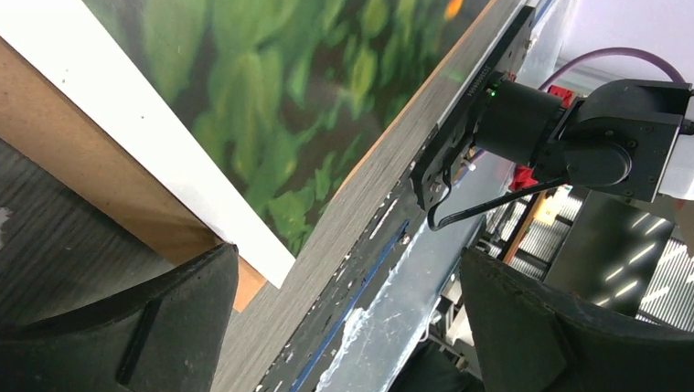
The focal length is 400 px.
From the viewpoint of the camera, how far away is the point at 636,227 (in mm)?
3264

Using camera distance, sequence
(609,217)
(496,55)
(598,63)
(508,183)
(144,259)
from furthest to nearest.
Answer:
(609,217) > (508,183) > (598,63) > (496,55) > (144,259)

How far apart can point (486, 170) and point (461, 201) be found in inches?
3.50

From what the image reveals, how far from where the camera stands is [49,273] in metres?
0.103

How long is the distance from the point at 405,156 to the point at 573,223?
373.7 centimetres

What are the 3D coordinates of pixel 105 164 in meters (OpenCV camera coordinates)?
(-0.062, -0.008, 0.102)

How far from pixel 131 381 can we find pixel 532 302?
85 millimetres

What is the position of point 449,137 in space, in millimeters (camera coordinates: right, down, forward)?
(80, -46, 309)

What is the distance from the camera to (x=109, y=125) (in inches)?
3.85

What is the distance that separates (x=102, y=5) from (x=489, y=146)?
11.93 inches

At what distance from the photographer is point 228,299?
0.136 m

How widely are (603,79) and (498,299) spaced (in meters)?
0.622

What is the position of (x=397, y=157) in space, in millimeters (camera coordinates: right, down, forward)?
(34, -26, 266)

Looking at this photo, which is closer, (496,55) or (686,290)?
(496,55)

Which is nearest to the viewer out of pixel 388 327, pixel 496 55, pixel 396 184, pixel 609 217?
pixel 396 184

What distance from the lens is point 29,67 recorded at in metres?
0.080

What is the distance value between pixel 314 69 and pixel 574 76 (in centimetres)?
58.7

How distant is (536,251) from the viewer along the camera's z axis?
10.936 ft

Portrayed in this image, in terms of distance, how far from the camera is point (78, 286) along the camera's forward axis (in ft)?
0.368

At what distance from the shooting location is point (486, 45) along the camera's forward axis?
31.2cm

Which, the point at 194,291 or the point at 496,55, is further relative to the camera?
the point at 496,55

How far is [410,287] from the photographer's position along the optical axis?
0.474m

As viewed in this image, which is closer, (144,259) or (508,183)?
(144,259)
